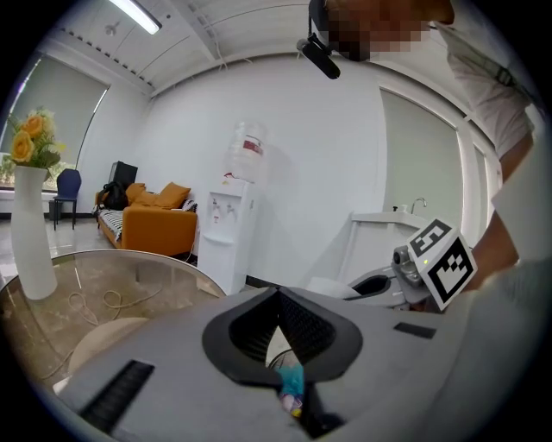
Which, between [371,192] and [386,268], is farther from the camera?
[371,192]

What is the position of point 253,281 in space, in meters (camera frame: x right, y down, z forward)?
(-0.208, 0.548, 1.103)

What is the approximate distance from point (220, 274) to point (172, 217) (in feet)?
2.099

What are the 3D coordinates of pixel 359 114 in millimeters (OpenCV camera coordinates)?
(768, -992, 884)

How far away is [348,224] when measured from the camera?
940 millimetres

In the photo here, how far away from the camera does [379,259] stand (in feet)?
1.721

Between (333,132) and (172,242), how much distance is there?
169.5cm

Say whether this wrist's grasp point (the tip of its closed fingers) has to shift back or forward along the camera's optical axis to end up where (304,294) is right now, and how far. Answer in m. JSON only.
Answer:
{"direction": "back", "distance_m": 0.022}

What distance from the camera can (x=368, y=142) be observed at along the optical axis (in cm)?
88.4

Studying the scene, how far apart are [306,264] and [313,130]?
1142 millimetres

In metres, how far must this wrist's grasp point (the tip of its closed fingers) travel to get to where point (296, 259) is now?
0.964

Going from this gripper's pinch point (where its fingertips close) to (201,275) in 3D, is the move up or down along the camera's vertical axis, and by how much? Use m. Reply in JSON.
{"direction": "down", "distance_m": 0.121}

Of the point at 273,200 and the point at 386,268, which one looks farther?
the point at 273,200

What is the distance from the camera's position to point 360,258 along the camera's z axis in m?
0.721

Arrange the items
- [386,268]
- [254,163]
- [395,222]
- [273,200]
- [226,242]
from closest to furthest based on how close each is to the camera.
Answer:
[386,268] < [395,222] < [226,242] < [254,163] < [273,200]

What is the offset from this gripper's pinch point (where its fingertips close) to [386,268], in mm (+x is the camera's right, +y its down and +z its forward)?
(175, 24, 61)

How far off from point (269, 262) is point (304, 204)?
559 millimetres

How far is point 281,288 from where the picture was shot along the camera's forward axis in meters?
0.102

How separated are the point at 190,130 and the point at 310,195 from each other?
5.443 feet

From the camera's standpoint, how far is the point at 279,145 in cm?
104.1

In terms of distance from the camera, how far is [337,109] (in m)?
0.925

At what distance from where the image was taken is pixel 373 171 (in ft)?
2.913

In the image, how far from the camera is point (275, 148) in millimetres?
1049

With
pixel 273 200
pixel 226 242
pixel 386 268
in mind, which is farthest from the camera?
pixel 273 200

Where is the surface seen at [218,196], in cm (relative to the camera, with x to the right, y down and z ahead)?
(-37.7, -16.2, 80.6)

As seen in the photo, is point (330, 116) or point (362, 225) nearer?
point (362, 225)

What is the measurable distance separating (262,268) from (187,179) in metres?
1.242
